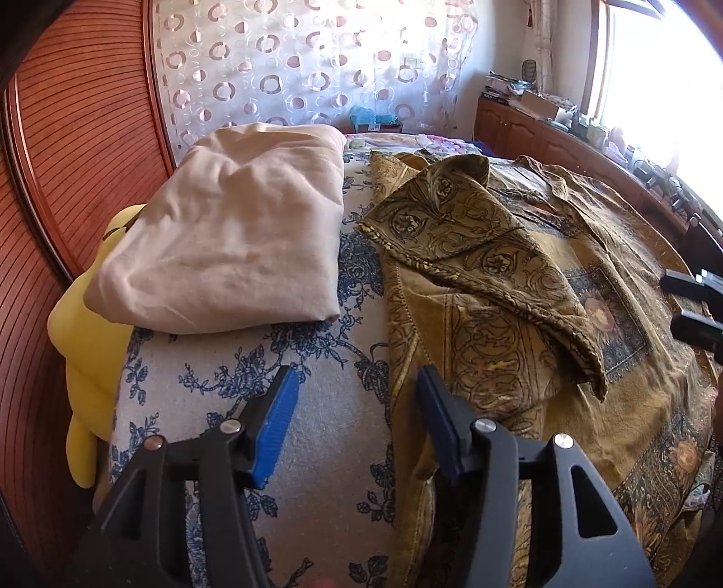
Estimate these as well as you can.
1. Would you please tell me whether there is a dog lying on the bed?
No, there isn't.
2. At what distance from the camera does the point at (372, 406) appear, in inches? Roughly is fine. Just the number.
5
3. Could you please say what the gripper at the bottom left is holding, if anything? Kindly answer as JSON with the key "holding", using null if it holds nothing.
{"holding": null}
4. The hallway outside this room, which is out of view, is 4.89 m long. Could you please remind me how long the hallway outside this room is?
The hallway is 4.89 m long.
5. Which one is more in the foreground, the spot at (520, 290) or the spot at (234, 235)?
spot at (520, 290)
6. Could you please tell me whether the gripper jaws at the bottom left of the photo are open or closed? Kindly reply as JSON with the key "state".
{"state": "open"}
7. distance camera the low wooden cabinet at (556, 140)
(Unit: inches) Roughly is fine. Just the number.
44
